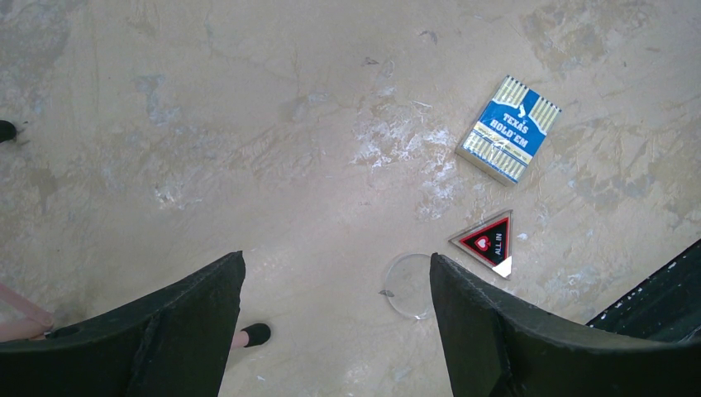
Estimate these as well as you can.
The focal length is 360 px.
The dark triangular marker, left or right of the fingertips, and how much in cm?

Probably 13.5 cm to the right.

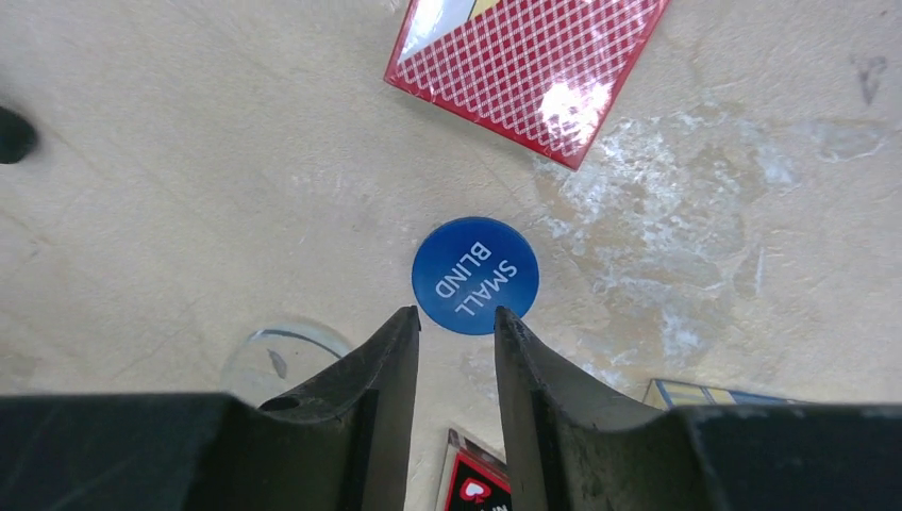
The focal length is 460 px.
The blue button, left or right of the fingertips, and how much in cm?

Probably 0.8 cm to the right.

